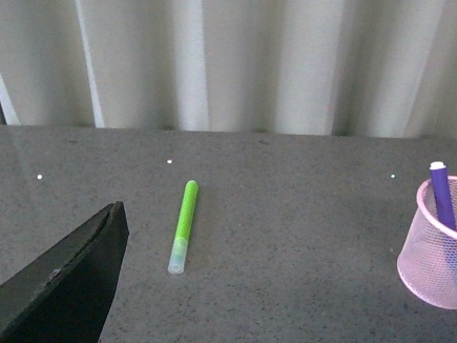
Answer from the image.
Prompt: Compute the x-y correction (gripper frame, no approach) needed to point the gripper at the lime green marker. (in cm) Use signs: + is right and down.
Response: -8.6, +25.5

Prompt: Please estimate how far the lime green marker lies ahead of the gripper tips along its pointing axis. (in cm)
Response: 23.2

